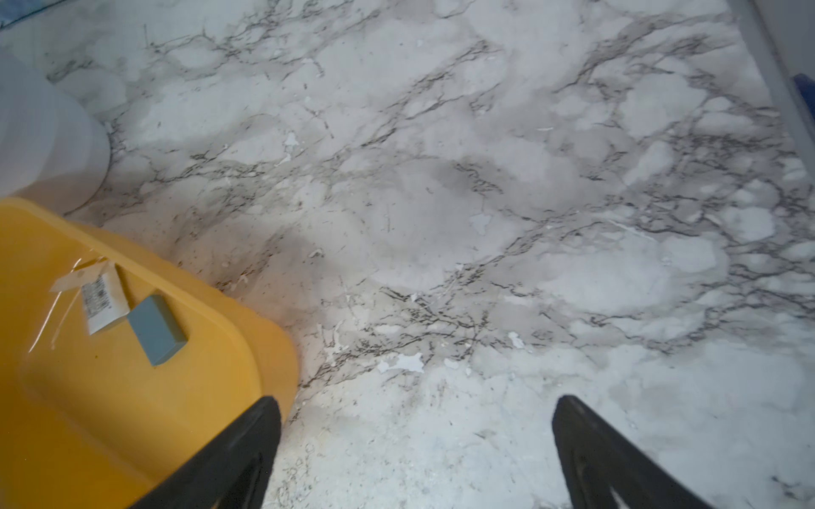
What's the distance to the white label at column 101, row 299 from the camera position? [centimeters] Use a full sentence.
Looking through the camera, the white label at column 101, row 299 is about 22.2 centimeters away.
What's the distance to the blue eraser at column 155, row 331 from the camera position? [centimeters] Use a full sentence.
Looking through the camera, the blue eraser at column 155, row 331 is about 21.3 centimeters away.
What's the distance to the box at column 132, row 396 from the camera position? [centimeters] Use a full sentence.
Looking through the camera, the box at column 132, row 396 is about 21.8 centimeters away.
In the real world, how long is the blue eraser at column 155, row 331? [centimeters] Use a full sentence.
Tip to tip, the blue eraser at column 155, row 331 measures about 4.8 centimeters.
